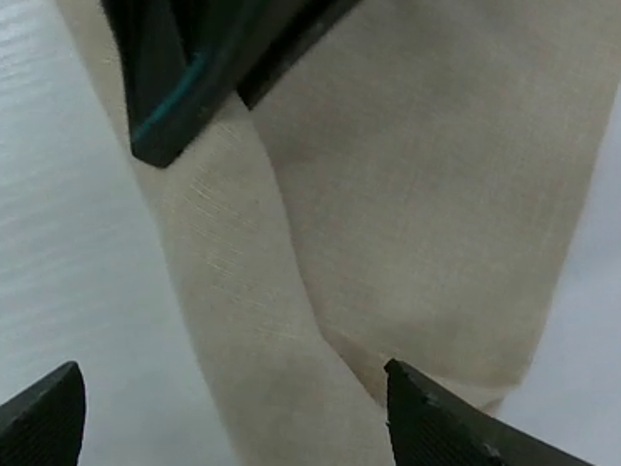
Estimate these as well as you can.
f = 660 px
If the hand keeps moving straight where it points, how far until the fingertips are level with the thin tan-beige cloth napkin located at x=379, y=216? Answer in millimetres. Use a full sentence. Only counting the approach direction, the thin tan-beige cloth napkin located at x=379, y=216 is forward of the fingertip plane by 74 millimetres.
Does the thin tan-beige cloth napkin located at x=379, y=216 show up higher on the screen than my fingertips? Yes.
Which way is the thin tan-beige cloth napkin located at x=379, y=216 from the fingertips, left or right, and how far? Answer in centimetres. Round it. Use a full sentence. Seen from the wrist camera, the thin tan-beige cloth napkin located at x=379, y=216 is offset from the fingertips by 5 centimetres to the right.
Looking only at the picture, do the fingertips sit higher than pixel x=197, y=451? Yes.
